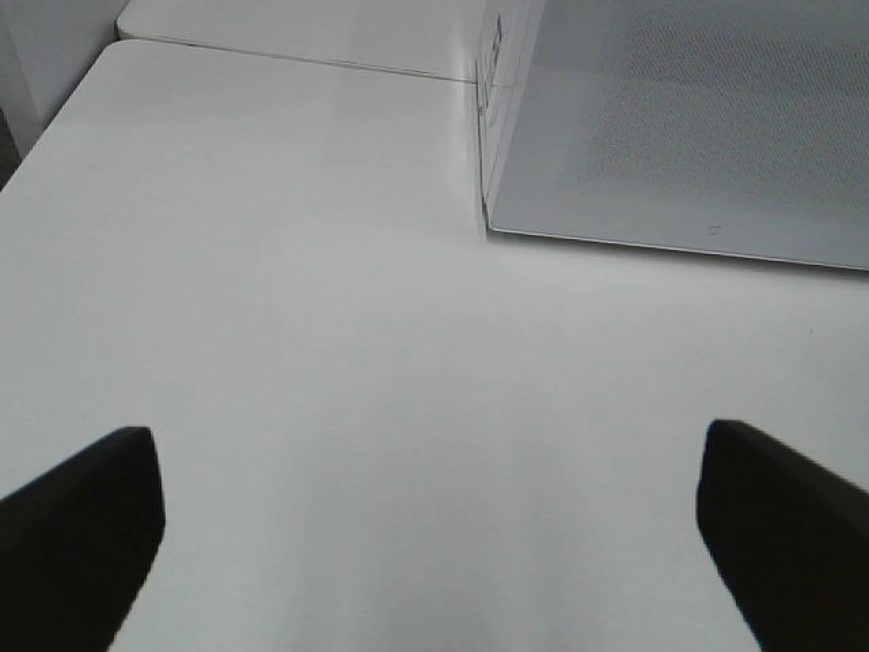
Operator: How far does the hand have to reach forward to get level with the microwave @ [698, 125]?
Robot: Looks like 0.357 metres.
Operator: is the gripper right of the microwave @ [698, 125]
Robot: No
